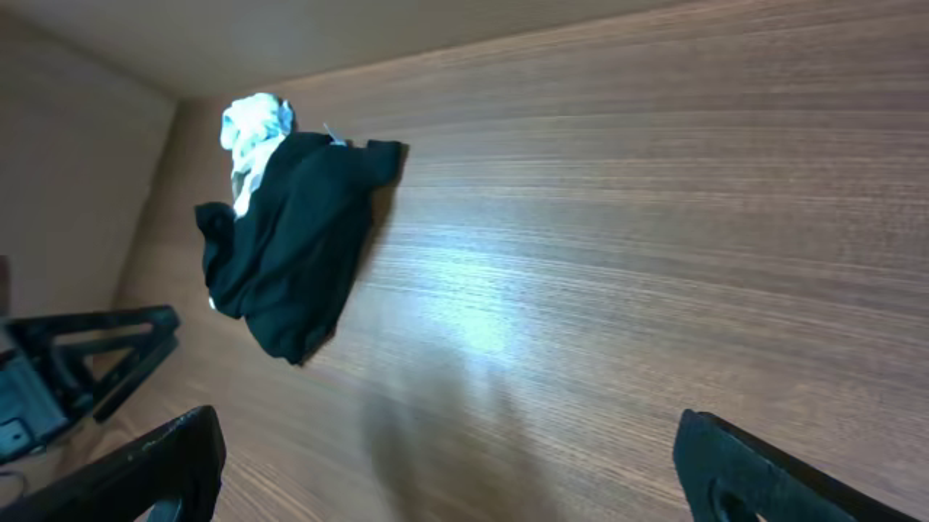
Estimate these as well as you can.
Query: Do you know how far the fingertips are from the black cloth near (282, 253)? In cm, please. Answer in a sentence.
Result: Distance from the claw tips to the black cloth near (282, 253) is estimated at 44.8cm.
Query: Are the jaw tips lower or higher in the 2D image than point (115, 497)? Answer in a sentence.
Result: In the 2D image, the jaw tips appear higher than point (115, 497).
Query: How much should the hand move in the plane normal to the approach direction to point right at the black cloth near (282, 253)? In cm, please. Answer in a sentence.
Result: The alignment correction needed for the black cloth near (282, 253) in the tool frame is 19.1cm to the left and 12.9cm down.
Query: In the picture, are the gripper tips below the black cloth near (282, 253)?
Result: Yes.
